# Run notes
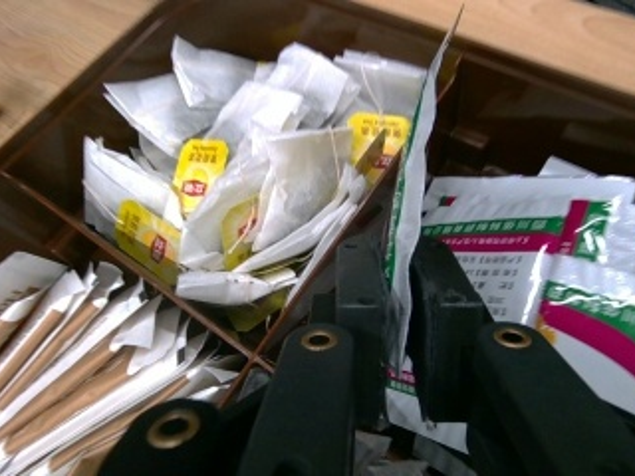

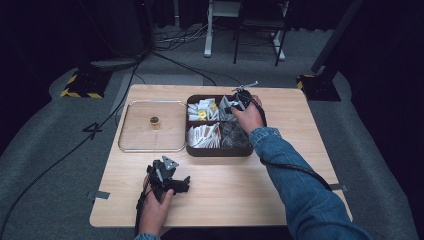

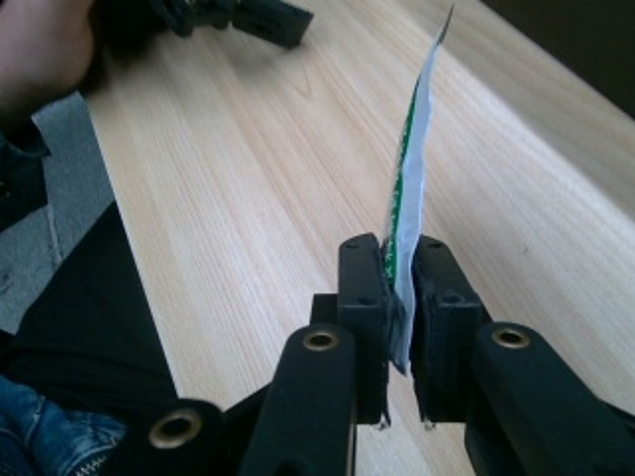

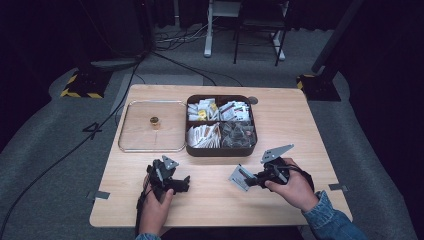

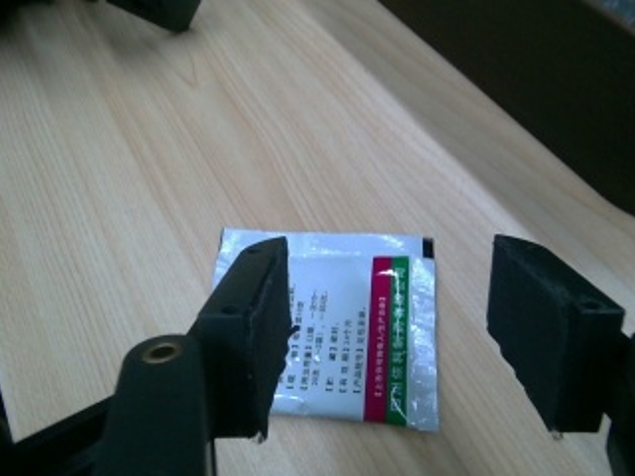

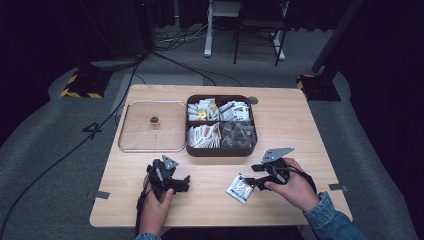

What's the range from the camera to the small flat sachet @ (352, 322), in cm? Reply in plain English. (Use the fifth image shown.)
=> The camera sees the small flat sachet @ (352, 322) at a depth of 15.1 centimeters.
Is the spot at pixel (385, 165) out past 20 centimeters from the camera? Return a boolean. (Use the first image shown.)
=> False
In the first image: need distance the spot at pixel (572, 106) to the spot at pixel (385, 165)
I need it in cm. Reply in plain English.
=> The distance of the spot at pixel (572, 106) from the spot at pixel (385, 165) is about 6.5 centimeters.
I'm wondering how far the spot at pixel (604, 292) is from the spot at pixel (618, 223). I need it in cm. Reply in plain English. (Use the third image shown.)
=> distance from the spot at pixel (618, 223) to the spot at pixel (604, 292) is roughly 2.9 centimeters
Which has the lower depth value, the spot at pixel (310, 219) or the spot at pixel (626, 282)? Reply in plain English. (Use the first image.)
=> Of the two, the spot at pixel (310, 219) and the spot at pixel (626, 282), the one nearest the camera is the spot at pixel (626, 282).
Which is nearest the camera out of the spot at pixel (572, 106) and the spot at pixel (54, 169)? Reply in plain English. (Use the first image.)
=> Comparing the spot at pixel (572, 106) with the spot at pixel (54, 169), the nearer to the camera is the spot at pixel (572, 106).
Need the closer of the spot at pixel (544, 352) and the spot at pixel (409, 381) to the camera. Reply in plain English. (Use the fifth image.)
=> Of the spot at pixel (544, 352) and the spot at pixel (409, 381), the one in front from the camera's view is the spot at pixel (544, 352).
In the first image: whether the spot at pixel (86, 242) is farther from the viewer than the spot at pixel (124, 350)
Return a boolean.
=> True
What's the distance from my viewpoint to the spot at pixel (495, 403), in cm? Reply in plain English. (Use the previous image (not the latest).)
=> Relative to the camera, the spot at pixel (495, 403) sits at a depth of 13.7 centimeters.
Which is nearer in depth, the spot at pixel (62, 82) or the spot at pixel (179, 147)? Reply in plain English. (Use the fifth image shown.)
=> Of the spot at pixel (62, 82) and the spot at pixel (179, 147), the one in front from the camera's view is the spot at pixel (179, 147).
